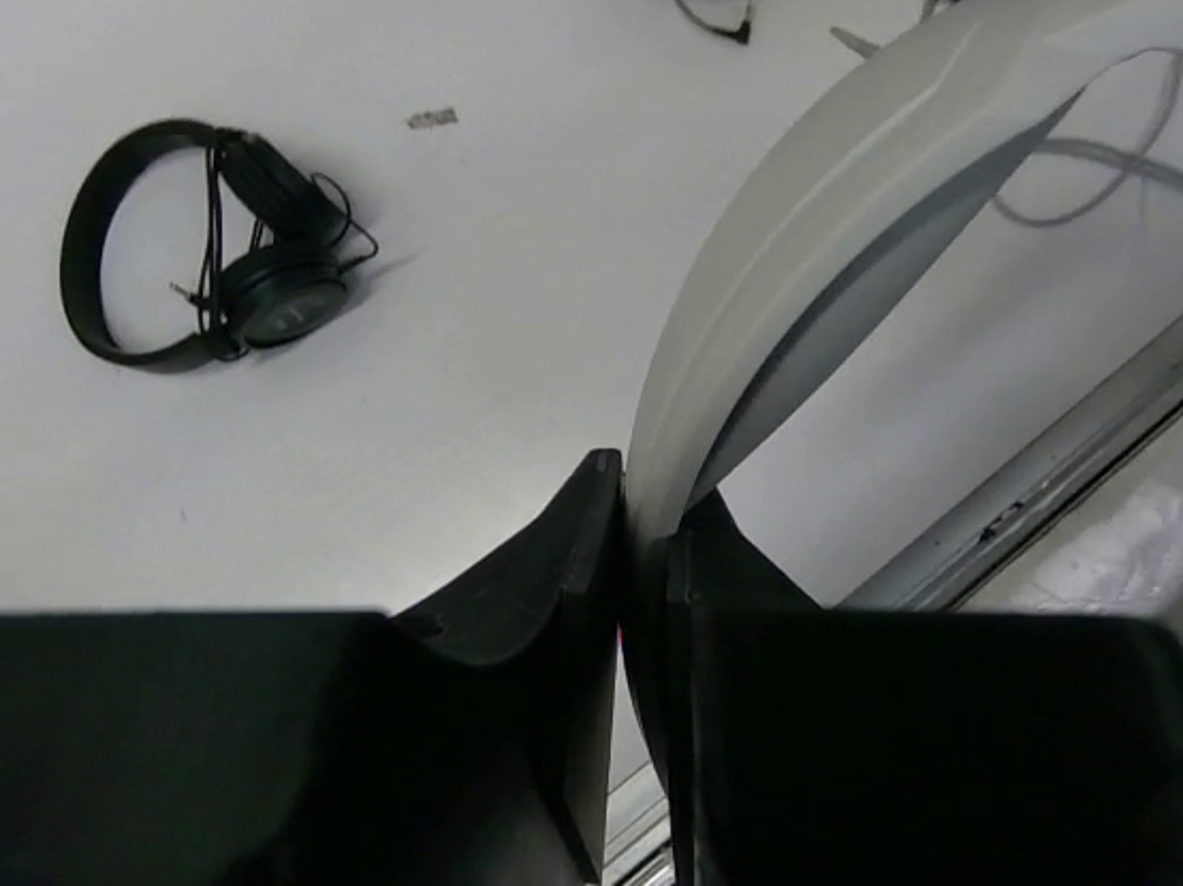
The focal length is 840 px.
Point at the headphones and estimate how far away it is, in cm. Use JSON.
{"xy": [278, 293], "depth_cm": 44.5}
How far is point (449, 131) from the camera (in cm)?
52.4
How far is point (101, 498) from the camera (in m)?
0.477
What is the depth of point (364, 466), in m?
0.485
